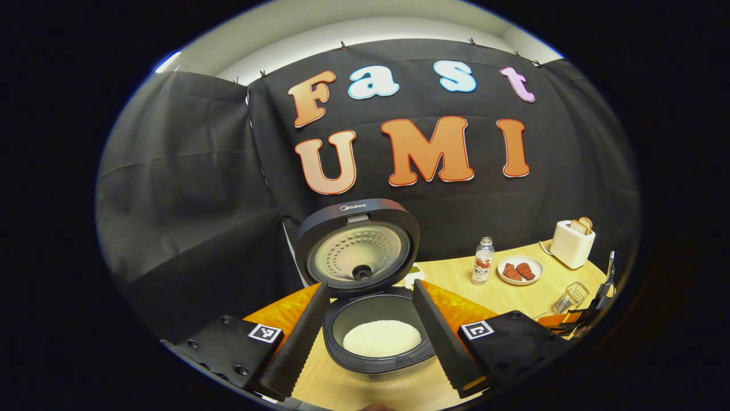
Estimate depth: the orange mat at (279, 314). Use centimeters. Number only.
8.9
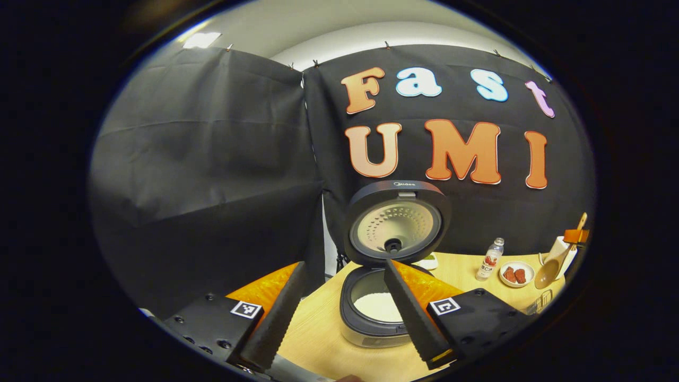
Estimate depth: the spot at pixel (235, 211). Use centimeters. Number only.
60.6
